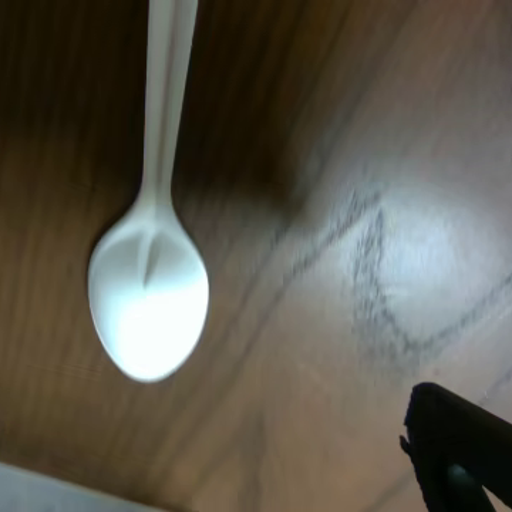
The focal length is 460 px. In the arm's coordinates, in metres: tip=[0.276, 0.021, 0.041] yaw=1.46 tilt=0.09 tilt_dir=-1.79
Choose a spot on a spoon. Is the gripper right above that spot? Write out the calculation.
Spoon: pixel (145, 269)
Where the gripper would land: (205, 293)
Offset right in the image ~ -0.019 m
Offset up in the image ~ 0.008 m
Image right, in the arm's axes = (cos(yaw), sin(yaw)) = (cos(1.46), sin(1.46)) = (0.111, 0.994)
Image up, in the arm's axes = (-sin(yaw), cos(yaw)) = (-0.994, 0.111)
Move = offset right * image right + offset up * image up = -0.019 * (0.111, 0.994) + 0.008 * (-0.994, 0.111) = (-0.010, -0.018) m
New position = tip + move = (0.276, 0.021) + (-0.010, -0.018) = (0.266, 0.003) m
Length of the move = sqrt((-0.010)**2 + (-0.018)**2) = 0.021 m
Lined up (within 0.02 m)? 0.021 >= 0.02, so no
